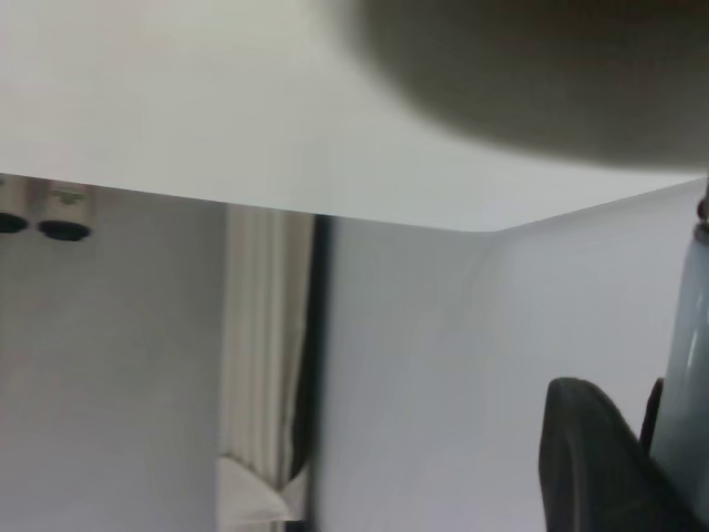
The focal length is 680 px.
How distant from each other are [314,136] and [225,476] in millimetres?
937

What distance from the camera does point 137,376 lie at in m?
1.260

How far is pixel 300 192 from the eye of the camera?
0.522 meters

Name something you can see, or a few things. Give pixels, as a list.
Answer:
- pale blue handle (688, 333)

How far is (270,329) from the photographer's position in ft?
3.697

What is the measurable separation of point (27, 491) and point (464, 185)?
3.515ft

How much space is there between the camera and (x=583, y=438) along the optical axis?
0.103m

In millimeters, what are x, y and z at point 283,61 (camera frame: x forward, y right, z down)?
(291, -34, -91)

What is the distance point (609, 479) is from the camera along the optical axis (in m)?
0.092

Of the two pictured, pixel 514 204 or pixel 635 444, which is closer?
pixel 635 444

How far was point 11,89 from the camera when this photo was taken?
34.7 centimetres

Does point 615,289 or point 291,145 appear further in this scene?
point 615,289

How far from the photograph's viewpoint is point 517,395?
60.4 cm

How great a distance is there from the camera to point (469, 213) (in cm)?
56.1

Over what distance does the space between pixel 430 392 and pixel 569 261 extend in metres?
0.277

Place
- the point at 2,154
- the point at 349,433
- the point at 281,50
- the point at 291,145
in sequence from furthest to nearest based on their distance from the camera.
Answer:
the point at 349,433 → the point at 2,154 → the point at 291,145 → the point at 281,50

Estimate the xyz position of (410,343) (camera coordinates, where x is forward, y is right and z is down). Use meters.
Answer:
(0.822, 0.059, 0.084)

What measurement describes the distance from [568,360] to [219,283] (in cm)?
89.6
